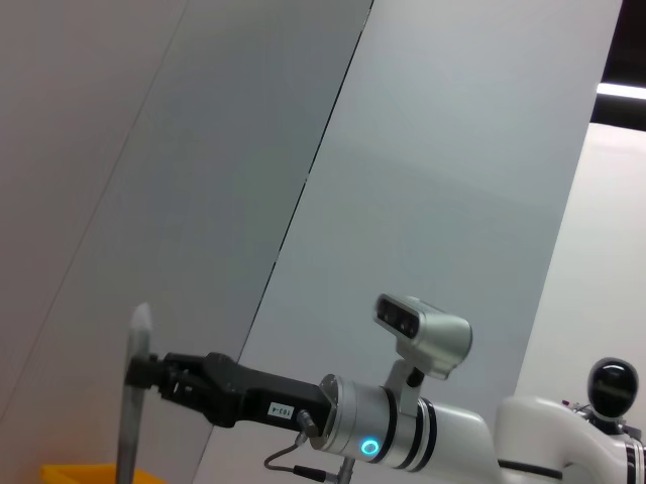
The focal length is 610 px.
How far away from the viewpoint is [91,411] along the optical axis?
67.2 cm

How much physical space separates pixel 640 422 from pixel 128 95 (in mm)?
2591

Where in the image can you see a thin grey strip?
(129, 404)

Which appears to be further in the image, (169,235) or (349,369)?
(349,369)

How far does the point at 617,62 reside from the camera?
3360 millimetres

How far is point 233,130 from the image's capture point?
79.9 cm

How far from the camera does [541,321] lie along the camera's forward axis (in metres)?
2.638

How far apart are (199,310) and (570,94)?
664 mm

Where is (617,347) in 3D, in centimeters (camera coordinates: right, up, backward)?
(122.6, -42.0, -253.0)

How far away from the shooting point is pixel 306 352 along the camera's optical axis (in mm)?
948

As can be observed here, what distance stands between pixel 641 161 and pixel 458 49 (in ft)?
6.748

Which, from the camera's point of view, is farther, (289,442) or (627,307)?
(627,307)

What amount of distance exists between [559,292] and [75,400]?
7.789 ft

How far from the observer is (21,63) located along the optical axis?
49.8cm

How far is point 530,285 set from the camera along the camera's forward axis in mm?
911

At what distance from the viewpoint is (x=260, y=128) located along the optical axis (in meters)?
0.859

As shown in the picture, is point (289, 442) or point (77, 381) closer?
point (77, 381)

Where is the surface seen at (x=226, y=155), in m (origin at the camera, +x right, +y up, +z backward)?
(-0.116, 0.115, -0.796)
